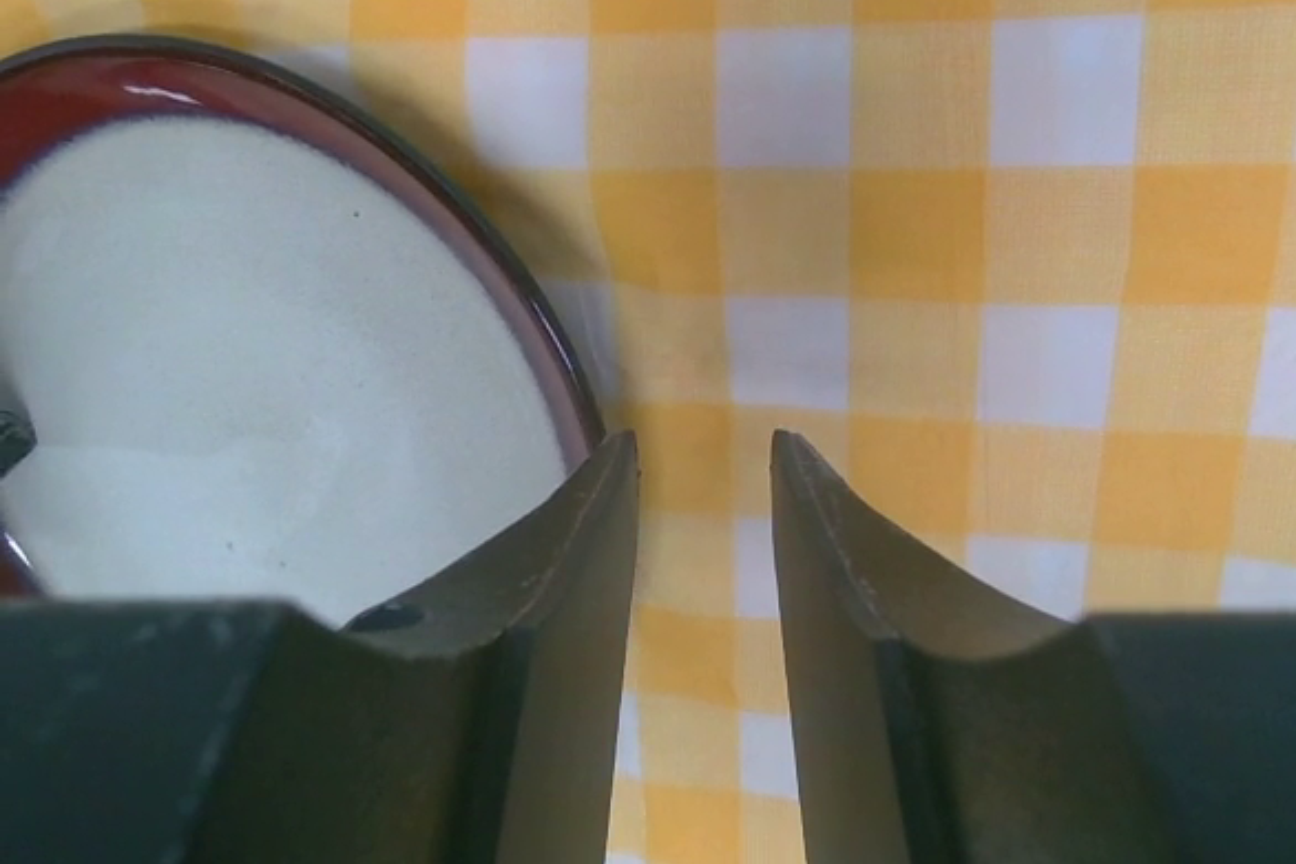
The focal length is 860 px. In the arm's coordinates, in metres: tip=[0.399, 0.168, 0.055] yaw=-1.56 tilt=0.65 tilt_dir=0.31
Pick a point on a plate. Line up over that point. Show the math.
Plate: pixel (242, 314)
Going straight down, the gripper lands at: (747, 388)
Error right in the image: about -0.122 m
Error up in the image: about 0.011 m
Image right, in the arm's axes = (cos(yaw), sin(yaw)) = (cos(-1.56), sin(-1.56)) = (0.011, -1.000)
Image up, in the arm's axes = (-sin(yaw), cos(yaw)) = (1.000, 0.011)
Move = error right * image right + error up * image up = -0.122 * (0.011, -1.000) + 0.011 * (1.000, 0.011) = (0.010, 0.122) m
Goal = tip + move = (0.399, 0.168) + (0.010, 0.122) = (0.409, 0.290) m
Distance to move = sqrt(0.010^2 + 0.122^2) = 0.122 m
Lined up before moving (within 0.02 m)? 0.122 >= 0.02, so no
